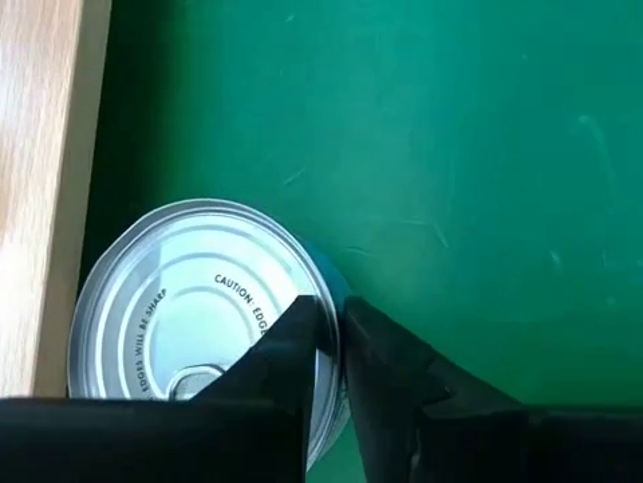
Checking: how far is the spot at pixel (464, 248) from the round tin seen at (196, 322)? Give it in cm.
7.8
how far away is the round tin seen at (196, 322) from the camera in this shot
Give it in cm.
11.8
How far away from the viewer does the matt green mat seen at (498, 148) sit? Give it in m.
0.129
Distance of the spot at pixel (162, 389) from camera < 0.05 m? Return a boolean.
False
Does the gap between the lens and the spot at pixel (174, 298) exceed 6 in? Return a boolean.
False
